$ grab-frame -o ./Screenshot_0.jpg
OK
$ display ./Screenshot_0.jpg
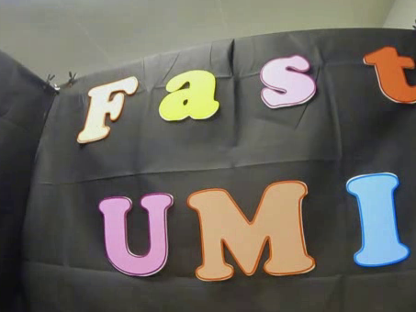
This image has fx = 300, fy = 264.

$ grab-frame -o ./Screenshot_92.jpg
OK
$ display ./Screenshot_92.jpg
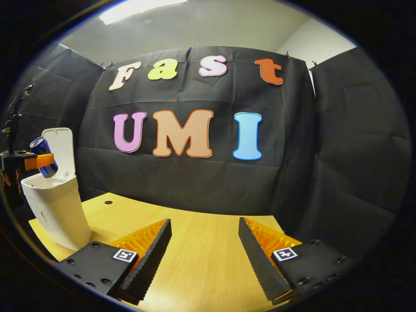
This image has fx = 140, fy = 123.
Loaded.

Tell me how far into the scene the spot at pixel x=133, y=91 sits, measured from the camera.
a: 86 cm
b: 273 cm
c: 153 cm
a

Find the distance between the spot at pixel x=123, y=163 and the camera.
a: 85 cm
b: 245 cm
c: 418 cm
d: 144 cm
a

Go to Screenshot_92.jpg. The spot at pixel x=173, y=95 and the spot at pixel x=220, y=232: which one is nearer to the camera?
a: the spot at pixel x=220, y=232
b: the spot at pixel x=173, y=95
a

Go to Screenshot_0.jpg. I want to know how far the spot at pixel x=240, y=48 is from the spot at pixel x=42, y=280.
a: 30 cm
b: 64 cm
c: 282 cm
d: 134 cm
d

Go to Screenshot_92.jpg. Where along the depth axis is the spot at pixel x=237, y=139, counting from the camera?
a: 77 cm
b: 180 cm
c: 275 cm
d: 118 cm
a

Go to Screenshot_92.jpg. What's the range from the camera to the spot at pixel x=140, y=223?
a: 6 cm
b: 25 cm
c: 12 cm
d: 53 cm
d

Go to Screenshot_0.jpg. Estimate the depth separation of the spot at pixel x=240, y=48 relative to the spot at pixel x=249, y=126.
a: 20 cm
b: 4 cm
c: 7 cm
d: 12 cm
a

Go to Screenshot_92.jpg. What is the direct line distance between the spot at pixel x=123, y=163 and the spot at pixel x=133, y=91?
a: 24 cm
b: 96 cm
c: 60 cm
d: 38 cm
c

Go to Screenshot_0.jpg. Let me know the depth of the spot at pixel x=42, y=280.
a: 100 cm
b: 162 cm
a

